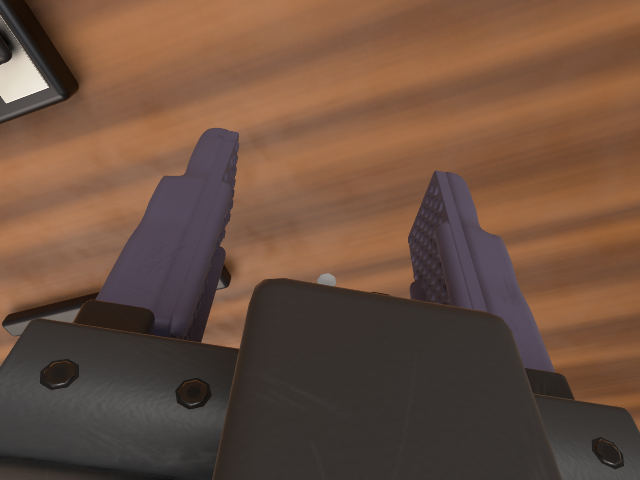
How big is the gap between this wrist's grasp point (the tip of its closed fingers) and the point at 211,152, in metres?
0.041

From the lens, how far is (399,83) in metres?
0.274

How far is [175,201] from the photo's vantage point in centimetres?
11.3

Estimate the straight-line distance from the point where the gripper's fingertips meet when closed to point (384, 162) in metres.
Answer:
0.155

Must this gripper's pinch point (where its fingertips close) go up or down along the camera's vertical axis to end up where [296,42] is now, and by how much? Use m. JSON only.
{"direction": "up", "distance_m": 0.089}

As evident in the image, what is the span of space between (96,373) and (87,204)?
30.0 centimetres

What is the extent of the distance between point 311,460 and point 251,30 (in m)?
0.257

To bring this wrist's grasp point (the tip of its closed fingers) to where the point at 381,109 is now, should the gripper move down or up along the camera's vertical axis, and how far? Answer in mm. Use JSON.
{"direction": "up", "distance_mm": 59}

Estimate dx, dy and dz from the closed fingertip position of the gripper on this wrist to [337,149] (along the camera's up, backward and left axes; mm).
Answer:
(39, -143, -8)

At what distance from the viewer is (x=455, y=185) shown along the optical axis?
14.4 centimetres

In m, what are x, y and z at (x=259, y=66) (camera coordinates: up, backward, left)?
(0.096, -0.272, 0.033)

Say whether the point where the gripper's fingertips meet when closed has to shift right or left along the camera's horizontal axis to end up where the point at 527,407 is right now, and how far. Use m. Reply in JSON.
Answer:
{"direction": "right", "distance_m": 0.018}

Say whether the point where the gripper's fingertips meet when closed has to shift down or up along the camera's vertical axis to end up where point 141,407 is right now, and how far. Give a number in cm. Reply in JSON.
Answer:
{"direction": "down", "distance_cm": 3.9}

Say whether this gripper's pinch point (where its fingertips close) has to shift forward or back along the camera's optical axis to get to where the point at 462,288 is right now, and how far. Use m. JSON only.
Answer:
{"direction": "back", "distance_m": 0.046}

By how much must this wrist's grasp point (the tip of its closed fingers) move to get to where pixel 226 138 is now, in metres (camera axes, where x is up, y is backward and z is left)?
(0.013, 0.016, 0.030)

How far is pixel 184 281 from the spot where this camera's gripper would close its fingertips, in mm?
72

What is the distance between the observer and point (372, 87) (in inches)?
10.86

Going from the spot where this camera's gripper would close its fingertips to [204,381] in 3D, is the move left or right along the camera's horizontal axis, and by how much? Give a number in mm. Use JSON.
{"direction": "left", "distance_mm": 19}

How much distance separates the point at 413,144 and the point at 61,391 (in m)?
0.261

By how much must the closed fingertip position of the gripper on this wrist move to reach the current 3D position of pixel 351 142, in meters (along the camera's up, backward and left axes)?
(0.042, -0.140, -0.016)
